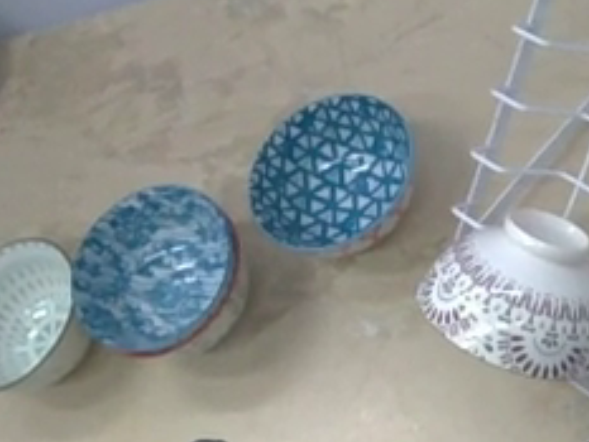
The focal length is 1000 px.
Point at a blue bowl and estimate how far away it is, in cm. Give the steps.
Location: (329, 180)
Edges: (251, 174), (413, 174)
Size in pixels = 413 - 251 = 162 px
Physical size ≈ 11.0 cm
Distance = focal length * physical size / size in pixels = 1000 * 11.0 / 162 = 67.9 cm
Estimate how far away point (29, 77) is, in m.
0.88
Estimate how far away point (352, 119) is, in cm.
67.2
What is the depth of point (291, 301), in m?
0.69
